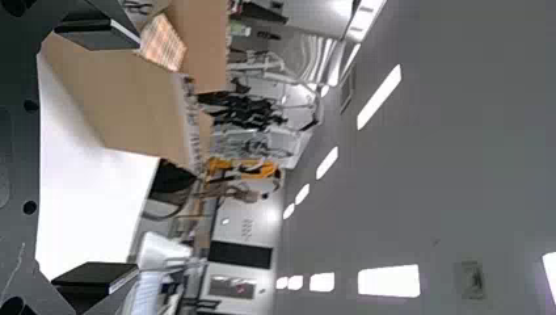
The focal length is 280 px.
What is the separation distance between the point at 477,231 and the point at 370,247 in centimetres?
173.0

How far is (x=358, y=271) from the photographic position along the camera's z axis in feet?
12.519

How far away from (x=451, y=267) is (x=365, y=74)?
3.525m

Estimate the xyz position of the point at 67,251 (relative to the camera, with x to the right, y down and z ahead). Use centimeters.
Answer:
(-30.9, 13.9, 41.1)

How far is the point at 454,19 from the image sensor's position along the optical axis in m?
2.708

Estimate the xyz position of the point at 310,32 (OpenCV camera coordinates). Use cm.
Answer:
(49.2, -192.7, 438.4)

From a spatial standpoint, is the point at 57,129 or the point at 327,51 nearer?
the point at 57,129

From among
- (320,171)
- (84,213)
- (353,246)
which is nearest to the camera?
(84,213)

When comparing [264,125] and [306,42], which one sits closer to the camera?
[264,125]

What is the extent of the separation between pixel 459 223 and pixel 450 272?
1.269 feet

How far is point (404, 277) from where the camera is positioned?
273.6 centimetres

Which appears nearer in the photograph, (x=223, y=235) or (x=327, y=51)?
(x=327, y=51)

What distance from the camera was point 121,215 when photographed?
0.567 meters

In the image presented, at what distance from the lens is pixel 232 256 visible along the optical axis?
8.470 metres

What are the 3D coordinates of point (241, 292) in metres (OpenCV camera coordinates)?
(-1.080, 4.029, 8.391)

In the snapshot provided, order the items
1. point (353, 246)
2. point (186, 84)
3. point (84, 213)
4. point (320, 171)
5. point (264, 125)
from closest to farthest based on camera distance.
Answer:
point (186, 84) < point (84, 213) < point (264, 125) < point (353, 246) < point (320, 171)

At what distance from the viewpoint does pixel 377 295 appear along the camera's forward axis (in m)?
3.226

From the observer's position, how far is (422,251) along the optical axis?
2571 millimetres

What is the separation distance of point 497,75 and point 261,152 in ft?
9.887

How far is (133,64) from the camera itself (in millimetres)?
282

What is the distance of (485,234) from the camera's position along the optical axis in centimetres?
193.7

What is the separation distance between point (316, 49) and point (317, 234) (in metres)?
3.701

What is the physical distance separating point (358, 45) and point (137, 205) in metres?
4.899
